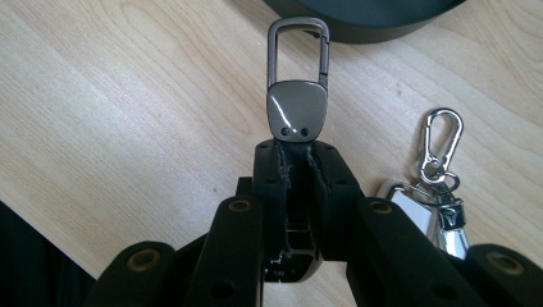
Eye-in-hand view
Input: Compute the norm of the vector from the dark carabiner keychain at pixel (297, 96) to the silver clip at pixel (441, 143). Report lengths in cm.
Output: 11.8 cm
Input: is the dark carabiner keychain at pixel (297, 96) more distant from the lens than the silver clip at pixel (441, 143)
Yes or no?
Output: no
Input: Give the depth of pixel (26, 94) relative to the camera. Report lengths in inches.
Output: 6.4 in
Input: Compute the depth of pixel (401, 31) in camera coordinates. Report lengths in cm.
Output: 14.3 cm
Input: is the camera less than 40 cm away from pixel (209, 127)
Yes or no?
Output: yes
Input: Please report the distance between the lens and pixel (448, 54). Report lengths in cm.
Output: 16.4 cm
